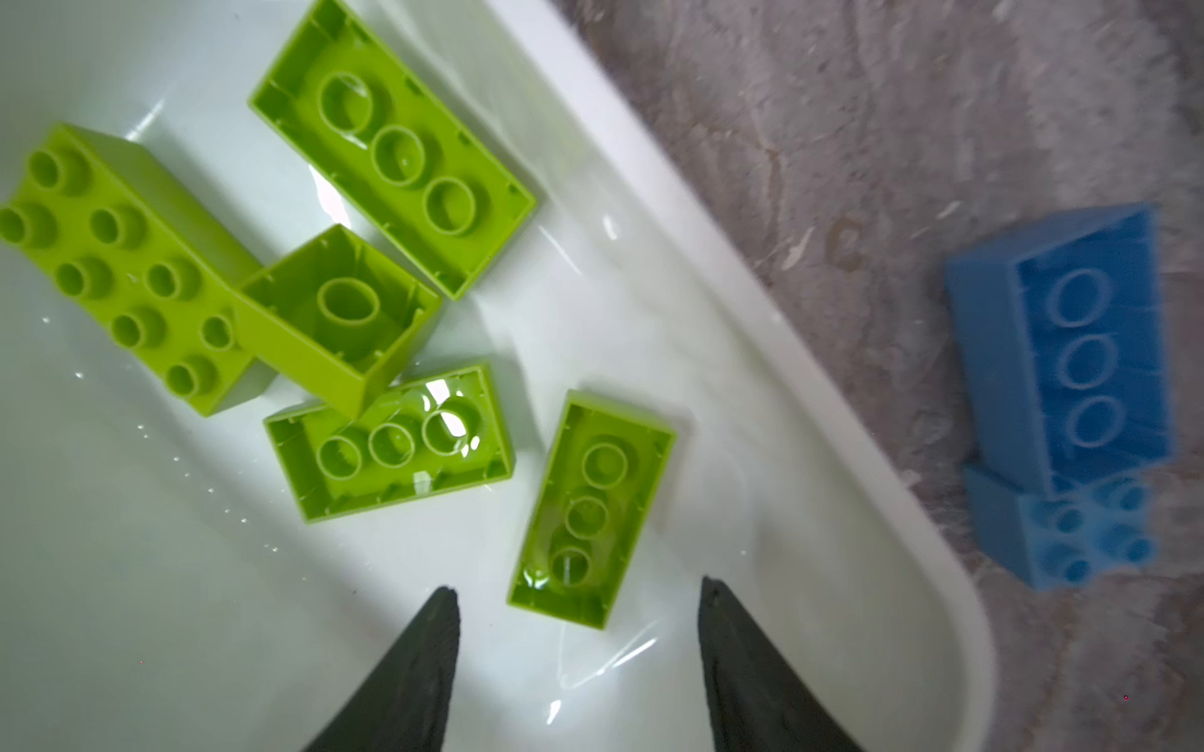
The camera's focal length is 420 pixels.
> Starting your eye at the lime green lego located at (340, 98) in the image and moving it to the blue lego located at (1055, 299), does your gaze move right or left?
right
> Sweeping your eyes right to left across the picture, which one do you see second, the lime green lego located at (340, 98) or the blue lego located at (1055, 299)?
the lime green lego
